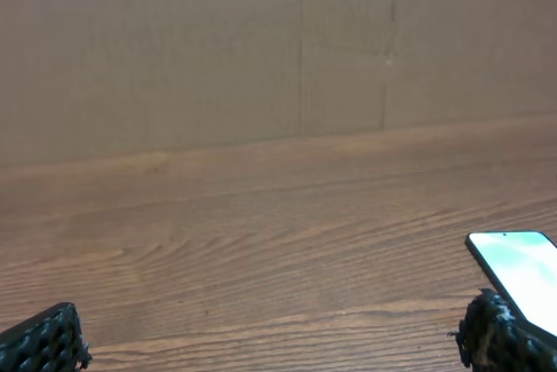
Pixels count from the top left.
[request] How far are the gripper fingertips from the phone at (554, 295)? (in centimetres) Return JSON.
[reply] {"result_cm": 31.6}
